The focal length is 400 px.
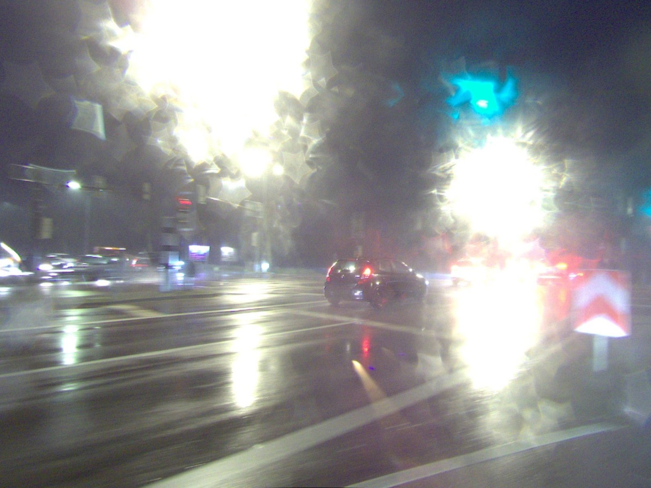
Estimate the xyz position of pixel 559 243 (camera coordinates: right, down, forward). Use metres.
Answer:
(3.03, -0.01, 5.25)

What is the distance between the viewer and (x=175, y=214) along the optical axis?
13.9m

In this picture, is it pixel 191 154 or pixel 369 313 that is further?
pixel 191 154

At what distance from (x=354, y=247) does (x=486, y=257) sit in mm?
13882

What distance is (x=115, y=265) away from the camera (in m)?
20.0

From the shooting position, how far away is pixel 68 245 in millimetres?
77365

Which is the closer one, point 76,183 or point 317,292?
point 317,292

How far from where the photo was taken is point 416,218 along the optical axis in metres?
42.3

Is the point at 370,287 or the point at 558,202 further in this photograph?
the point at 370,287

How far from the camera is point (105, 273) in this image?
64.3 feet

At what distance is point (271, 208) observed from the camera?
4581 centimetres

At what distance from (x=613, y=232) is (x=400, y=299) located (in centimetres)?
2648

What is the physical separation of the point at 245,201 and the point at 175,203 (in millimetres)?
20609

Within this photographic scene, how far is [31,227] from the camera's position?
2215 cm

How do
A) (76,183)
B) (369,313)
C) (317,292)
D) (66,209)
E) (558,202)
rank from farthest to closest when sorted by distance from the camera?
(66,209) > (76,183) > (317,292) > (369,313) > (558,202)

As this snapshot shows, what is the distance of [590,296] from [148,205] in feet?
192

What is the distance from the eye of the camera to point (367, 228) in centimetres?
1106

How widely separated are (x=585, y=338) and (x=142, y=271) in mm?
19993

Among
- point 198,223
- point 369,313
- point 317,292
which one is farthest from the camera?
point 198,223

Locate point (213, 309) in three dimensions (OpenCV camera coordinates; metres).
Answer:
(-2.83, 1.59, 10.02)

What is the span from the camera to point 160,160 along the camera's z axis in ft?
45.8

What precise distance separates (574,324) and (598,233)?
3644cm

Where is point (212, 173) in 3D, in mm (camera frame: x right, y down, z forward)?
(-4094, -2470, 14433)
